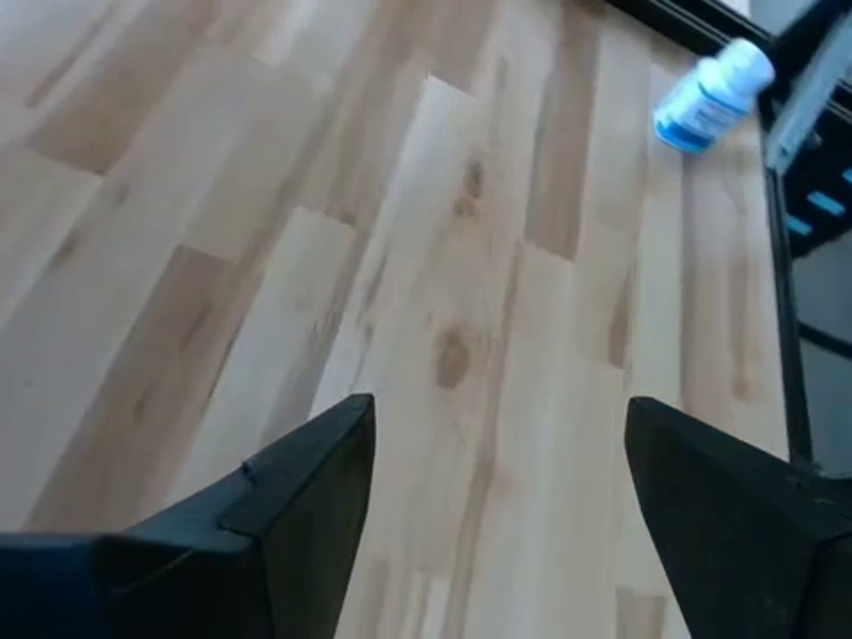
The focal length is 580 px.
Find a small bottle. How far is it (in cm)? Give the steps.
Location: (710, 100)
Endpoints: (688, 72), (737, 121)
Apparent size = sqrt((737 - 688)^2 + (121 - 72)^2) = 69 px
Real size ≈ 5.4 cm
Distance = focal length * real size / apparent size = 580 * 5.4 / 69 = 45.4 cm
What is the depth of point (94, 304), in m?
0.258
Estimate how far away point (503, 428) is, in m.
0.314
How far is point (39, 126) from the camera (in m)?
0.280
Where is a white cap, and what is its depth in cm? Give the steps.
Location: (746, 64)
Endpoints: (725, 48), (764, 87)
Apparent size = sqrt((764 - 725)^2 + (87 - 48)^2) = 55 px
Real size ≈ 4.1 cm
Distance = focal length * real size / apparent size = 580 * 4.1 / 55 = 43.2 cm
